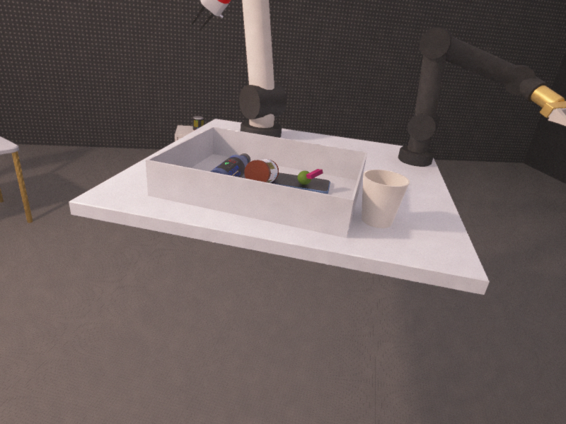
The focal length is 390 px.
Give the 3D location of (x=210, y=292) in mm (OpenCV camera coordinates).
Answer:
(-347, 388, 1863)

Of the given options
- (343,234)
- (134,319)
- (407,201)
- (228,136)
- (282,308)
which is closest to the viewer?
(343,234)

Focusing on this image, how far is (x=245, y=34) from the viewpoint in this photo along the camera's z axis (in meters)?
1.131

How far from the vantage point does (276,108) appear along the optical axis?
3.891ft

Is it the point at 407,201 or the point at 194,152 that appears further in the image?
the point at 194,152

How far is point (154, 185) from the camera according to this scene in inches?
30.02

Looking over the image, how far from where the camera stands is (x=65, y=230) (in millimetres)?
2248

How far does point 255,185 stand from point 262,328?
1126 mm

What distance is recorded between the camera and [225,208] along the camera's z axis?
2.427ft

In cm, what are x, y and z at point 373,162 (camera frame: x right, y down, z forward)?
(25.7, -14.2, 110.6)

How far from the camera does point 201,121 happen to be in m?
2.689

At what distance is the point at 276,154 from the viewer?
0.986m

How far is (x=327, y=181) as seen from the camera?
2.982 ft

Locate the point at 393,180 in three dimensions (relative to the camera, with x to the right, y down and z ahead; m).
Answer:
(0.216, -0.062, 0.764)

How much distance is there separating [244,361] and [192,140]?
38.01 inches

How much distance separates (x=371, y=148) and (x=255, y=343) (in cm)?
91.8

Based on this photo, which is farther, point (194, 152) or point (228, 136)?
point (228, 136)

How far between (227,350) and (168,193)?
98.7cm

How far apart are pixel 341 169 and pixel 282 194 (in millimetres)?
306

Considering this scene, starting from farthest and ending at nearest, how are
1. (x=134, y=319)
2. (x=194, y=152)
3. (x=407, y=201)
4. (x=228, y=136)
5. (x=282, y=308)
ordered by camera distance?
1. (x=282, y=308)
2. (x=134, y=319)
3. (x=228, y=136)
4. (x=194, y=152)
5. (x=407, y=201)

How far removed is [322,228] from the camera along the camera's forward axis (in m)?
0.702

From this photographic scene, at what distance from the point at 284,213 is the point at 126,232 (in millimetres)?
1825

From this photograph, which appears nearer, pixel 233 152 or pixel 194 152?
pixel 194 152
